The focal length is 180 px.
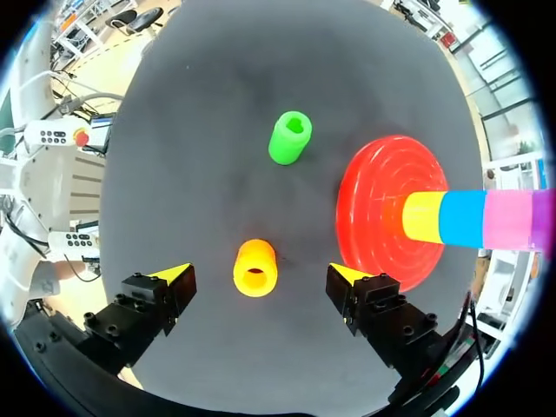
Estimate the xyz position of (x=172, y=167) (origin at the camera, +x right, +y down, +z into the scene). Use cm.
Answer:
(-9.0, -3.4, 15.6)

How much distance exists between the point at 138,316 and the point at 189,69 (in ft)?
0.758

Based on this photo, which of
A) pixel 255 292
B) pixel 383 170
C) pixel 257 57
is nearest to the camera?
pixel 255 292

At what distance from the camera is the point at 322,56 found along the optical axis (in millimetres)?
161

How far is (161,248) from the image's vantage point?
0.155 meters

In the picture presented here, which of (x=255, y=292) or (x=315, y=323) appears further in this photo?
(x=315, y=323)

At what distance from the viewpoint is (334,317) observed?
15.5 cm

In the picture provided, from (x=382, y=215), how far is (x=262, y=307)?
0.450 ft

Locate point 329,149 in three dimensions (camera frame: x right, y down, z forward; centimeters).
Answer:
(5.7, -4.9, 15.8)

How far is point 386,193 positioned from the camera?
0.136 meters

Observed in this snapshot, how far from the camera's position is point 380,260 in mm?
134

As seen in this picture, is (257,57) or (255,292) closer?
(255,292)

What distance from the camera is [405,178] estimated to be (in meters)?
0.137

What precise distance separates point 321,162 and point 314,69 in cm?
11.1

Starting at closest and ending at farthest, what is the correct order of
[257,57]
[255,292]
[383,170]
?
1. [255,292]
2. [383,170]
3. [257,57]

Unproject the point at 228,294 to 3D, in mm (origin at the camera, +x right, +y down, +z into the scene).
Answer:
(-36, 86, 155)

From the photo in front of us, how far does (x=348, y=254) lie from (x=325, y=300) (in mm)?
55

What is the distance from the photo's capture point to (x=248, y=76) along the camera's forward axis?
15.9 cm

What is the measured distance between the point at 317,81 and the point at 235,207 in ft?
0.513

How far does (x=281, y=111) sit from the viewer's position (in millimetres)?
158

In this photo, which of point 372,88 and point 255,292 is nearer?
point 255,292

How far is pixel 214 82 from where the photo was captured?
15.8 cm

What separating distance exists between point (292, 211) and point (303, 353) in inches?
6.48
